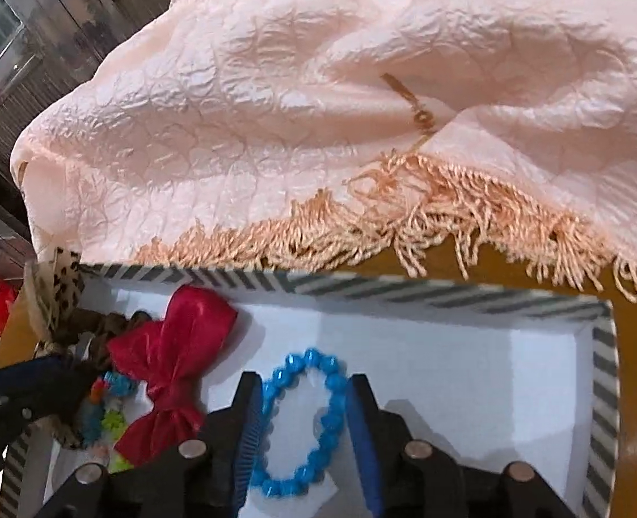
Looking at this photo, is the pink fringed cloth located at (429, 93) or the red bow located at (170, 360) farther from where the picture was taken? The pink fringed cloth.
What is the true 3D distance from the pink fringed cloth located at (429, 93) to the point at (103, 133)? 10 inches.
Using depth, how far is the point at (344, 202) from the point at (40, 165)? 12 inches.
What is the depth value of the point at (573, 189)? 6 inches.
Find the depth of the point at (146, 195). 11 inches.
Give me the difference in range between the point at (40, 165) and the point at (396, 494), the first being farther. 8 inches.
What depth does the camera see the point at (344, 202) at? 9 inches.
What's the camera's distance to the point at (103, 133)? 9 inches.
